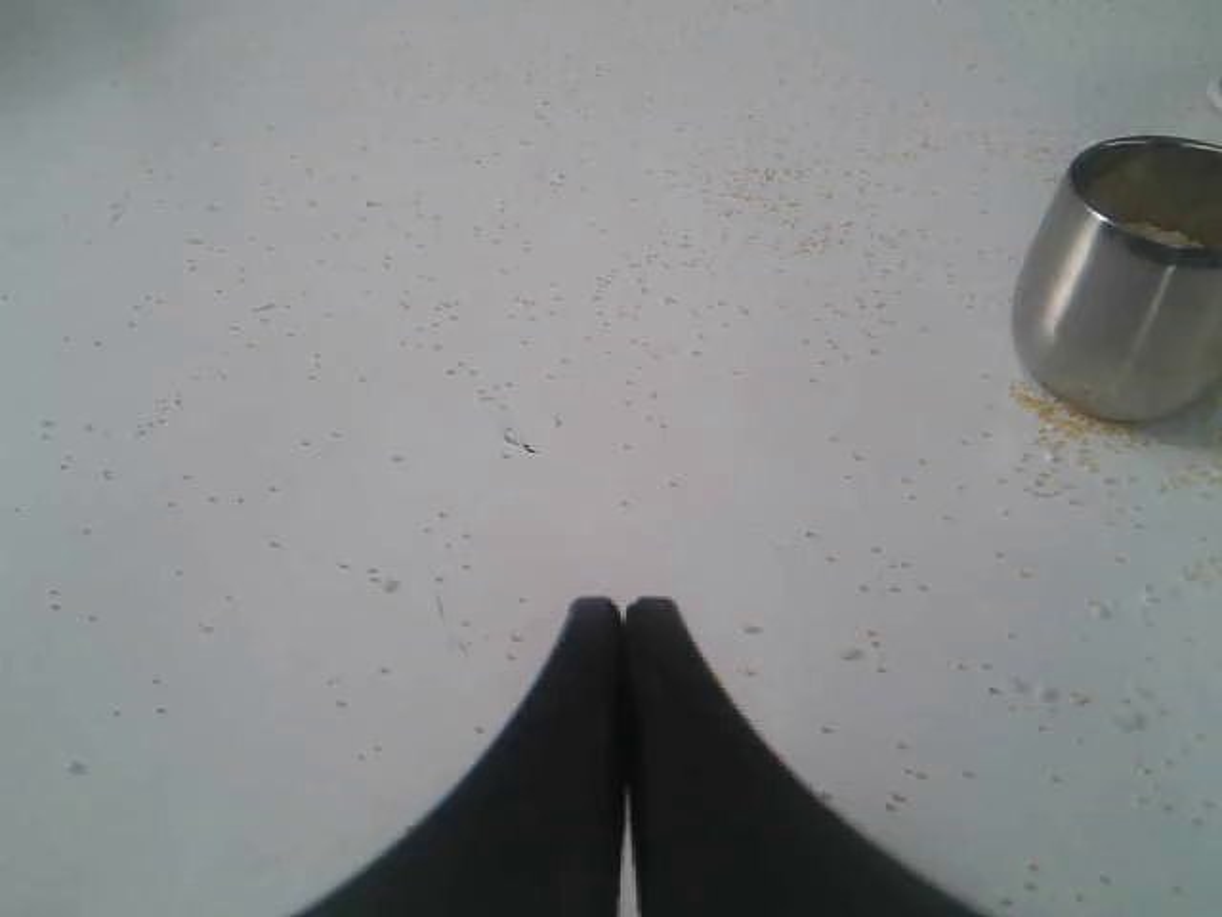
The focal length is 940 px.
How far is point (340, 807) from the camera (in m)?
0.238
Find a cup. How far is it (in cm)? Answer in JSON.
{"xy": [1129, 276], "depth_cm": 28.2}
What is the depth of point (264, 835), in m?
0.233
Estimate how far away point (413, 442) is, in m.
0.328
